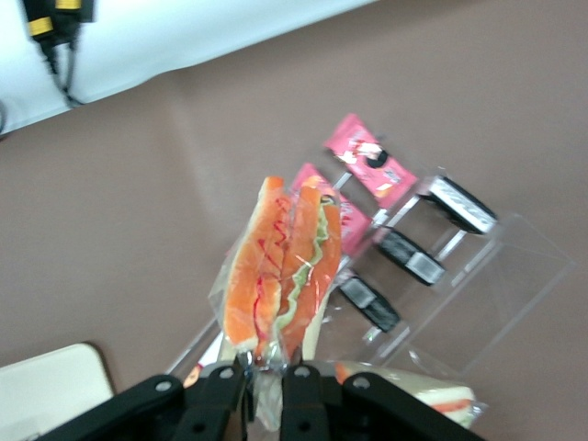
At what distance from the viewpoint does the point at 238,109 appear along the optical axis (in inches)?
21.14

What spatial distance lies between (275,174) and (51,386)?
0.522m

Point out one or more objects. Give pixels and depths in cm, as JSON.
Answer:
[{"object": "sandwich", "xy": [279, 276], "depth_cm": 14.8}, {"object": "tray", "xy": [45, 391], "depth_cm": 59.5}]

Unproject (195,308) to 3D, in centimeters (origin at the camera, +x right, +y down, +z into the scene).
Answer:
(-16.3, 13.9, 56.0)

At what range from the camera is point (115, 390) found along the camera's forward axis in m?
0.584

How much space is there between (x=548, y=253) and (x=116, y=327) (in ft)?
2.203

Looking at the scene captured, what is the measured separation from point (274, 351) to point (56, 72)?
2.139ft

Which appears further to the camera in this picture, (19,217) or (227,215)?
(19,217)

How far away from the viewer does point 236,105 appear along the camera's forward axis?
537mm

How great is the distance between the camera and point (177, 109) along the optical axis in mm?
548

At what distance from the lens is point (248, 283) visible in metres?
0.142

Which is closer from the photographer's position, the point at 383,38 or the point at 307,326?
the point at 307,326

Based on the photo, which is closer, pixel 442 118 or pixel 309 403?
pixel 309 403

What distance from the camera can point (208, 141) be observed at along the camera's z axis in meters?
0.545

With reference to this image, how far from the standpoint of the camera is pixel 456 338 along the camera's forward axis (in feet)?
1.690

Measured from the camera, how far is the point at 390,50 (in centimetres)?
50.8

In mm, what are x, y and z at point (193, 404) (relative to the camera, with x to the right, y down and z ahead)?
(-28, 49, 94)

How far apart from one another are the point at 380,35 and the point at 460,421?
19.54 inches
